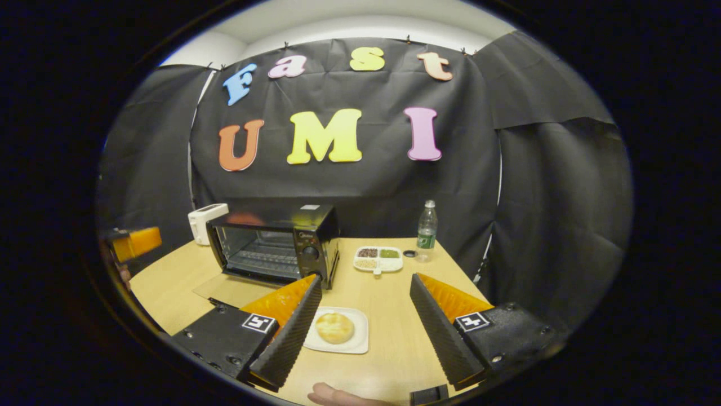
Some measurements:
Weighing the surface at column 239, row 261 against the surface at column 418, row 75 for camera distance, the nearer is the surface at column 239, row 261.
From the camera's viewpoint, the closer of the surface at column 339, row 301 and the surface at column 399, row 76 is the surface at column 339, row 301.
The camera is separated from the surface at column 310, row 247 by 37.8cm.
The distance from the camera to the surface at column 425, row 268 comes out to 52.1cm.
